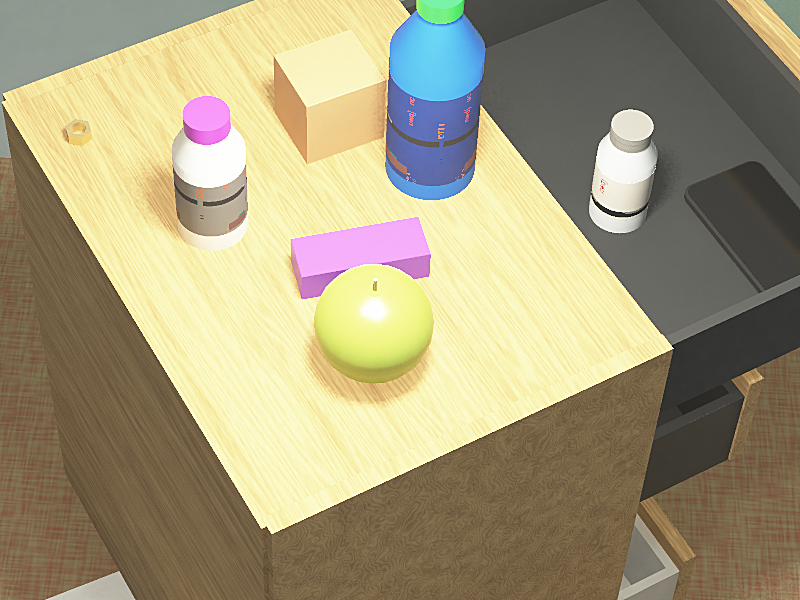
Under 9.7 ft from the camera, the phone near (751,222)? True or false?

True.

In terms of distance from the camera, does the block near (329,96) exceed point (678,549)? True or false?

False.

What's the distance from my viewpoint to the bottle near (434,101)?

4.5 ft.

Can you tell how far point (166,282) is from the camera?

4.6 ft.

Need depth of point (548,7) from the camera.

5.6 ft.

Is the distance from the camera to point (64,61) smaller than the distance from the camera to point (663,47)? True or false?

False.

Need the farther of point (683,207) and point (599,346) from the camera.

Point (683,207).

